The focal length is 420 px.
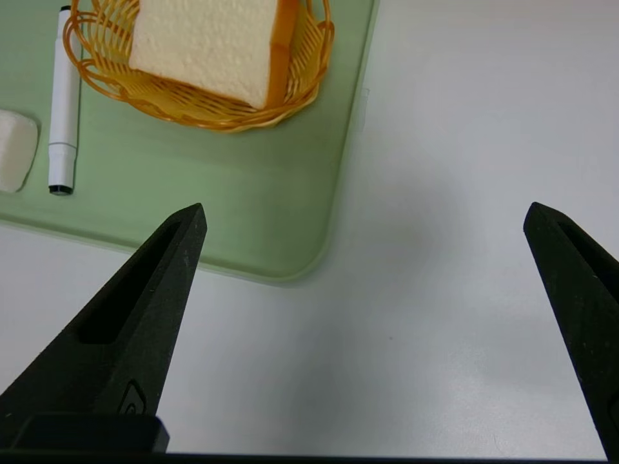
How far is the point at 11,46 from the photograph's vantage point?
36.3cm

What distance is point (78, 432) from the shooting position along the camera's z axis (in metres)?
0.055

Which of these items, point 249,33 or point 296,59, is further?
point 296,59

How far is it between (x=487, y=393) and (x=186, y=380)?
0.190m

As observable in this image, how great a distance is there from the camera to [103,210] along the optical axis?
315 millimetres

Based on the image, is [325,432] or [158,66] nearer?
[325,432]

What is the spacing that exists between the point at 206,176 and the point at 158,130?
5.5cm

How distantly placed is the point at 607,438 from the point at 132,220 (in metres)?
0.300

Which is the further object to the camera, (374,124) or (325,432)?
(374,124)

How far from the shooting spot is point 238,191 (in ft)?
0.954

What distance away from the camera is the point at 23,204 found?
33.4 centimetres

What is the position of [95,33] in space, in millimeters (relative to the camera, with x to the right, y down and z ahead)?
(-145, -135, 288)

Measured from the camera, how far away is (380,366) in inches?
9.91

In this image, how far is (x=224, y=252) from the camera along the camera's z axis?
28.7cm

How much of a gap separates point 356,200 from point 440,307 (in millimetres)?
85

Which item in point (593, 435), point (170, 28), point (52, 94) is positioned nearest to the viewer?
point (593, 435)

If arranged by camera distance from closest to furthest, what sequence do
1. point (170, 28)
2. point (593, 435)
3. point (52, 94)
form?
point (593, 435)
point (170, 28)
point (52, 94)

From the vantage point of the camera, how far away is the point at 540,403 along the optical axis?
0.227 metres

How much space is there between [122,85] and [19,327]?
0.648 feet

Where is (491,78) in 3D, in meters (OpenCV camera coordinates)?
(0.117, -0.098, 0.263)

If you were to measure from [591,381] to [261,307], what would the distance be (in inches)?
8.46

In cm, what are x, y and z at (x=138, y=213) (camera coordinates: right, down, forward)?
(-12.3, -1.3, 30.7)

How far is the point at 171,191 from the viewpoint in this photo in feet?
0.995
